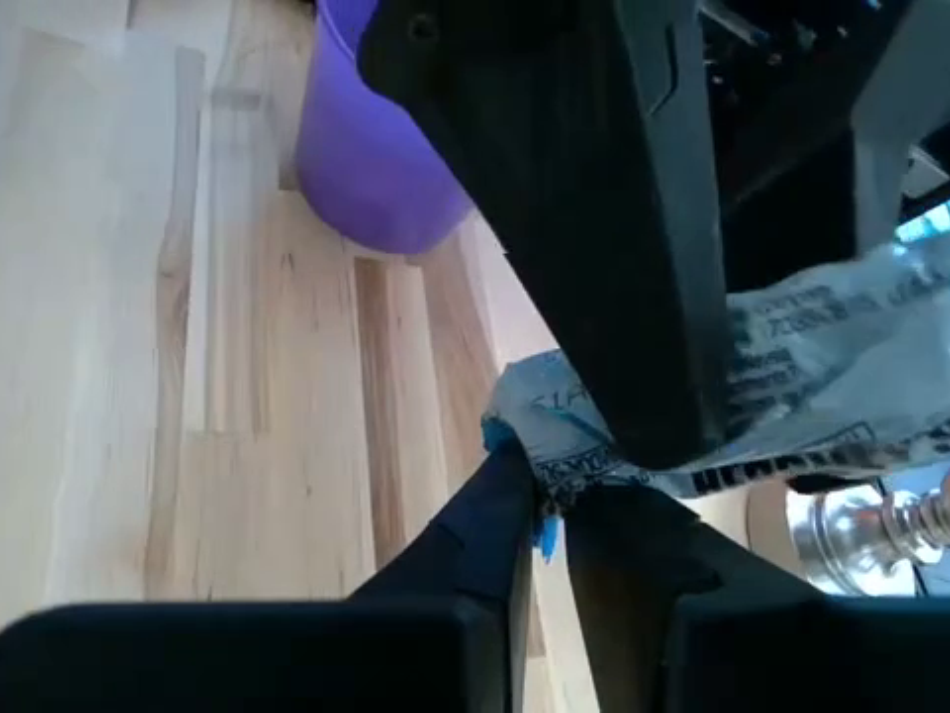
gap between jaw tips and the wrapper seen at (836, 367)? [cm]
4.6 centimeters

